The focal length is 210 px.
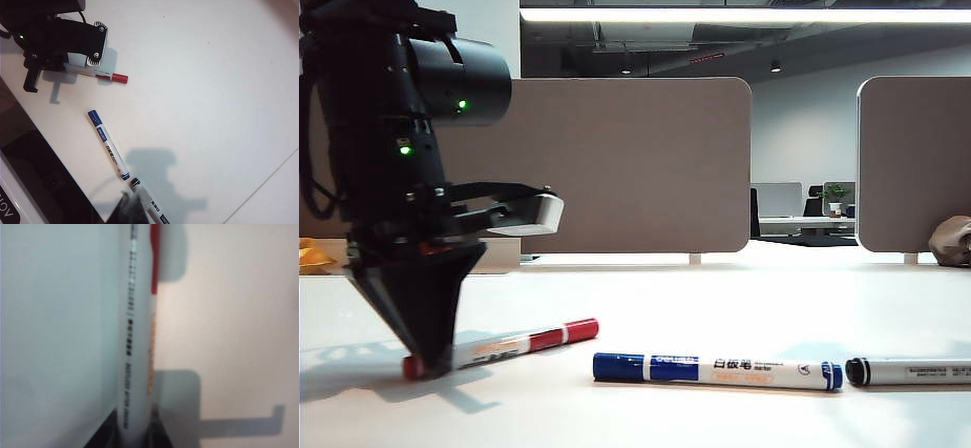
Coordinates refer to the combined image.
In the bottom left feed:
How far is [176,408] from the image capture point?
102 mm

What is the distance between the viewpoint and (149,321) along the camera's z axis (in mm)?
78

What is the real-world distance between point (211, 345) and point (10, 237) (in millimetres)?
90

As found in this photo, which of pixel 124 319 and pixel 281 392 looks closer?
pixel 124 319

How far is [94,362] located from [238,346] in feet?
0.21

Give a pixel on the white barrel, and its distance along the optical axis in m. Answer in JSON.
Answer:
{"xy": [136, 364], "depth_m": 0.080}

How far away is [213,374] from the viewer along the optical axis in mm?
97

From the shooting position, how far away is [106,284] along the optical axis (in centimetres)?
8.5

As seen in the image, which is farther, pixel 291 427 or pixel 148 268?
pixel 291 427

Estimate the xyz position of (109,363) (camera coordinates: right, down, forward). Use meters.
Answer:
(-0.020, 0.012, 0.095)

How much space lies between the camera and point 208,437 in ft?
0.35

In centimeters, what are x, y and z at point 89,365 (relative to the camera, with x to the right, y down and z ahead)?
(-2.9, 1.3, 9.5)

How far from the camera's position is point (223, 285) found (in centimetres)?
8.7

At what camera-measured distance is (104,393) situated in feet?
0.32

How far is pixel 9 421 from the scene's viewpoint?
100 millimetres

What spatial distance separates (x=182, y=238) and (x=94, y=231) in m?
0.03

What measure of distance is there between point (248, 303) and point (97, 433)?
80 mm
